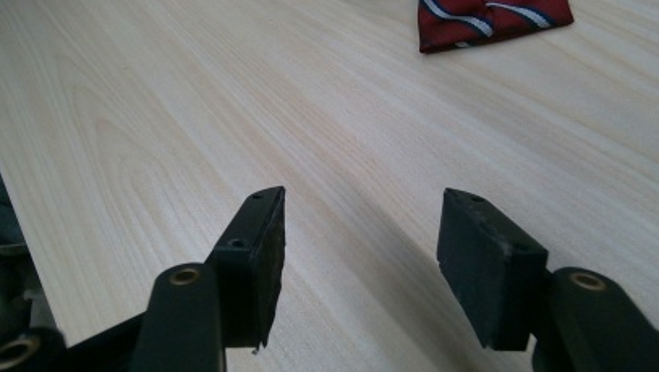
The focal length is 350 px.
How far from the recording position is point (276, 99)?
0.586 feet

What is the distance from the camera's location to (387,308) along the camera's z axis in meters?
0.130

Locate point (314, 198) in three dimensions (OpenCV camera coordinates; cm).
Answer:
(-0.6, 0.5, 15.4)

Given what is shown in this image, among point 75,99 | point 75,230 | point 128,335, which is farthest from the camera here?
point 75,99

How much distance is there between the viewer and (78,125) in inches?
8.36

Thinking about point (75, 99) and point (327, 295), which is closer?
point (327, 295)

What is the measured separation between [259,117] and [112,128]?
95 mm

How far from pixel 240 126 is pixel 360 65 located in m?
0.067

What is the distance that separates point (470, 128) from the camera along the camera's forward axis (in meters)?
0.146

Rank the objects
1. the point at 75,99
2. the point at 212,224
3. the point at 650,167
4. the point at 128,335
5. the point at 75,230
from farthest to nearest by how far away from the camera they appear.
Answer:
the point at 75,99, the point at 75,230, the point at 212,224, the point at 650,167, the point at 128,335

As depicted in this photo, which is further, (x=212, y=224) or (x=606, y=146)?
(x=212, y=224)

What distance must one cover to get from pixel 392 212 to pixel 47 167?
20.6 centimetres

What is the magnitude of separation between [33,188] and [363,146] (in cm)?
19.7

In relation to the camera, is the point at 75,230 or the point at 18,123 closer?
the point at 75,230

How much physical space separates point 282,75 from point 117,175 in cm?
10.5

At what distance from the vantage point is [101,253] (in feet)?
0.574

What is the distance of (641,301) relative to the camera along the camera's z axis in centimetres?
11.1

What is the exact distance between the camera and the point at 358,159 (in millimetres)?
155

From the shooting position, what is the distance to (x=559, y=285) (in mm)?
65

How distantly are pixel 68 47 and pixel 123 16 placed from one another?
0.152 feet

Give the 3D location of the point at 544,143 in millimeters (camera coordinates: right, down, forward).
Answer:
(84, -17, 136)

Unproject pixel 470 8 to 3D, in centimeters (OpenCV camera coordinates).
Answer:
(6.4, -8.0, 15.9)

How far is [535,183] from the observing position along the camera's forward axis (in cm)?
13.2
